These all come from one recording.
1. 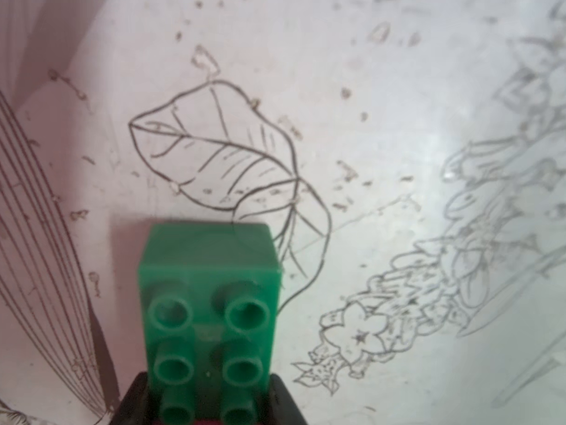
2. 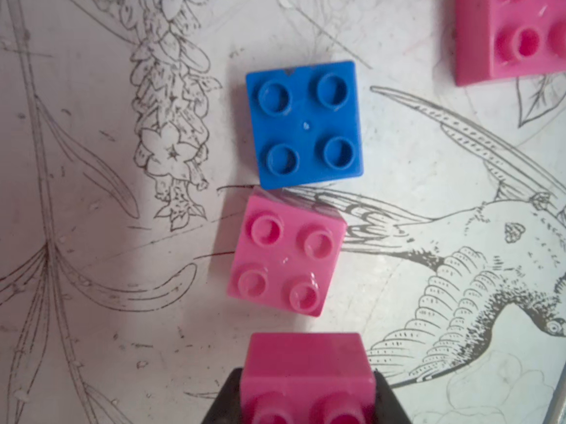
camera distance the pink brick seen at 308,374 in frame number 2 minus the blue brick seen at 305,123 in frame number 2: -21 mm
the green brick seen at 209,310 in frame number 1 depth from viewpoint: 73 mm
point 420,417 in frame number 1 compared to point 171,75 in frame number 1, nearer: point 171,75 in frame number 1
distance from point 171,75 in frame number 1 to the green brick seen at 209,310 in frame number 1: 52 mm
